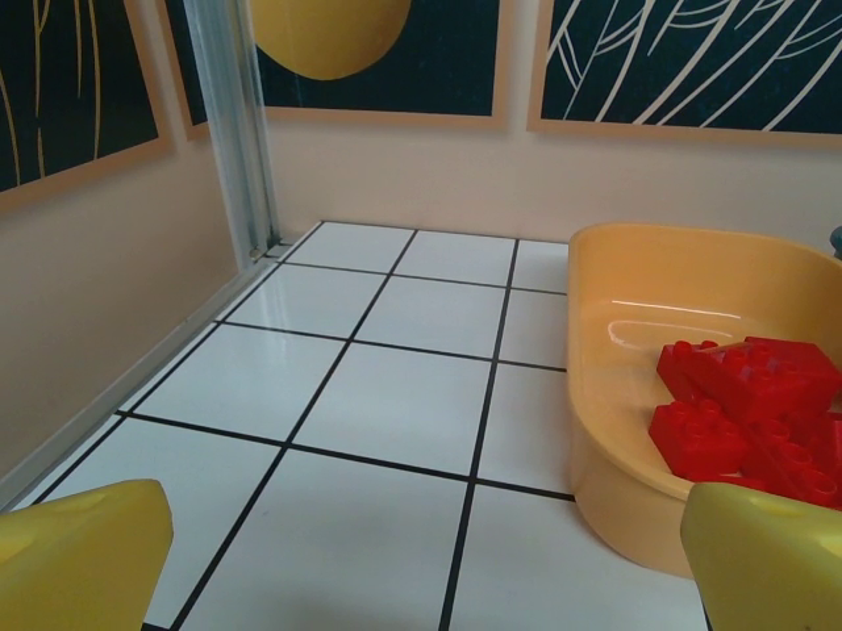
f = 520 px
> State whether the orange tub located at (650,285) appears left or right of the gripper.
For the orange tub located at (650,285), it's right.
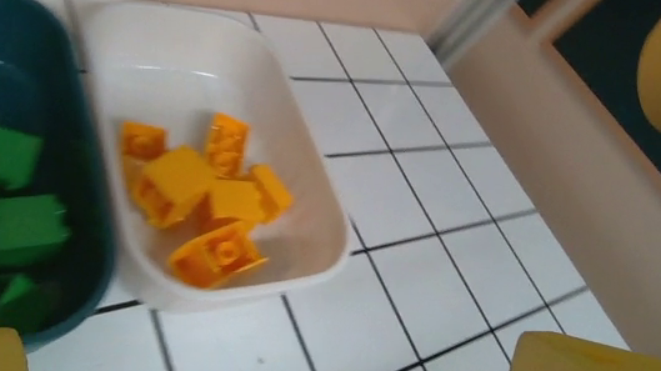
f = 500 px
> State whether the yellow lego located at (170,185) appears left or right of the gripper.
For the yellow lego located at (170,185), it's left.
